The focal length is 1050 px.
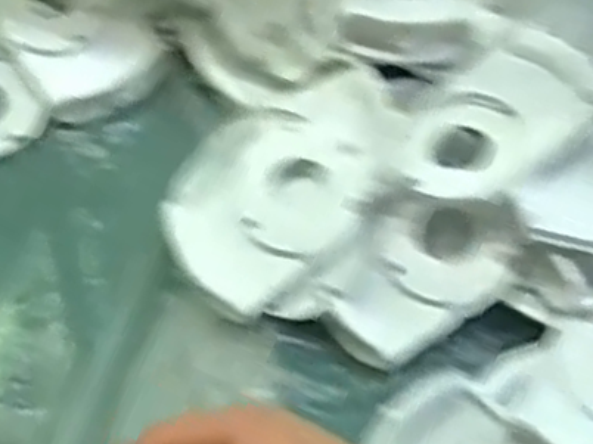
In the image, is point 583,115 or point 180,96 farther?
point 180,96

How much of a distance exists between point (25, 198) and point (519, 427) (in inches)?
8.48

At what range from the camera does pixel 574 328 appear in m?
0.42

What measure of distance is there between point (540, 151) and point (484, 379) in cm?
9.0

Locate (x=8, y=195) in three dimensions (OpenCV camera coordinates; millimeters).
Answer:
(-123, -11, 441)

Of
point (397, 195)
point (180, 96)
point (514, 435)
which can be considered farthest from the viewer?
point (180, 96)

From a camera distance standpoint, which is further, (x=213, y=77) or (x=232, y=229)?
(x=213, y=77)

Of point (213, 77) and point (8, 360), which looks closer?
point (8, 360)

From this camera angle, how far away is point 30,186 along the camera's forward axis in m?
0.45

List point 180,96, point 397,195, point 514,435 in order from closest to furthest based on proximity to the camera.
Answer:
point 514,435, point 397,195, point 180,96

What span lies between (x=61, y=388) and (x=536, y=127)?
0.21m

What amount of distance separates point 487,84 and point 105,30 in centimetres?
17.7

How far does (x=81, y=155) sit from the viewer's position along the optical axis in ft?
1.50

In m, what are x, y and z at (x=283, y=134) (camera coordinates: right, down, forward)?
(-0.005, -0.036, 0.434)

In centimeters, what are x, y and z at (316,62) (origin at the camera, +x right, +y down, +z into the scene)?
(0.9, -6.8, 44.5)

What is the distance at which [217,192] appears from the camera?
0.43m

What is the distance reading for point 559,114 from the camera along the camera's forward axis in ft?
1.39

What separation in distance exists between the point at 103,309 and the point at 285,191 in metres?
0.09

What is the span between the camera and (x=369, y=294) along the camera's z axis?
425 mm

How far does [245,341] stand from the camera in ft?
1.38

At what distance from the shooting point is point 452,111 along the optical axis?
1.430 feet

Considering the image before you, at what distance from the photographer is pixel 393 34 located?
1.446ft

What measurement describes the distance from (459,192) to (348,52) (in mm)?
78
